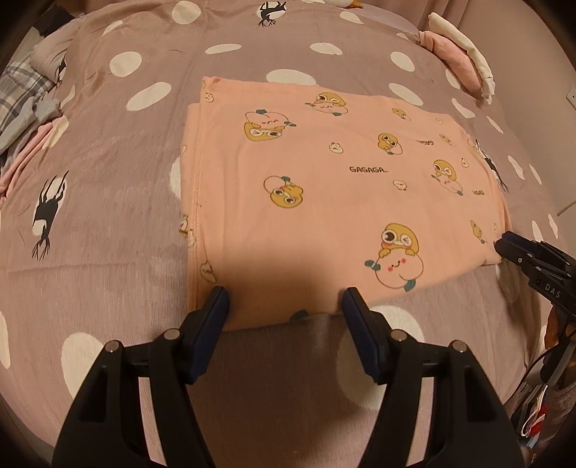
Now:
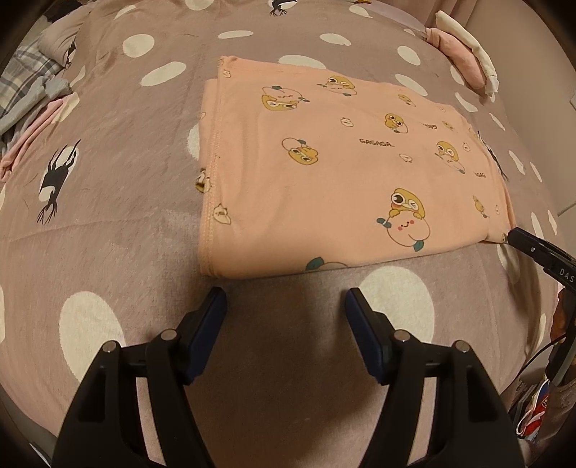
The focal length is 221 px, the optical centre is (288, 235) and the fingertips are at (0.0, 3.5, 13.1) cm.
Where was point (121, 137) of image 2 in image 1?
[107, 170]
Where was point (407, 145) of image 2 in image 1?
[402, 169]
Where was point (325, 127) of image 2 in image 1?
[312, 156]
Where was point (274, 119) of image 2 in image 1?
[257, 152]
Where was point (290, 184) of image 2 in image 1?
[272, 234]
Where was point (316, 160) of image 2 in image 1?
[301, 200]
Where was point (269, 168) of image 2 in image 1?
[252, 212]
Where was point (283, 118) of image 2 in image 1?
[266, 150]
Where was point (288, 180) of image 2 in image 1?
[270, 230]
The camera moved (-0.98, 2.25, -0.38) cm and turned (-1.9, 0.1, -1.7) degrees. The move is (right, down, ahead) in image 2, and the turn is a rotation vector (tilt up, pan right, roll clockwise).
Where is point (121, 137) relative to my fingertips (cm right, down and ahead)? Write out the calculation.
In image 1: (107, 170)
Lens distortion: too large to triangulate
Depth: about 14.9 cm
Right of the camera: about -15.7 cm
Down from the camera: about -9.3 cm
From the fingertips = (right, down, depth) - fingertips = (-15.7, -9.3, 14.9) - (0.0, 3.5, 13.1) = (-15.7, -12.8, 1.8) cm
Between the fingers? no
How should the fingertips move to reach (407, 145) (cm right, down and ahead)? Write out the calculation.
In image 1: (402, 169)
Lens distortion: too large to triangulate
Depth: about 16.8 cm
Right of the camera: about 10.9 cm
Down from the camera: about -8.2 cm
From the fingertips = (right, down, depth) - fingertips = (10.9, -8.2, 16.8) - (0.0, 3.5, 13.1) = (10.9, -11.7, 3.7) cm
Between the fingers? no
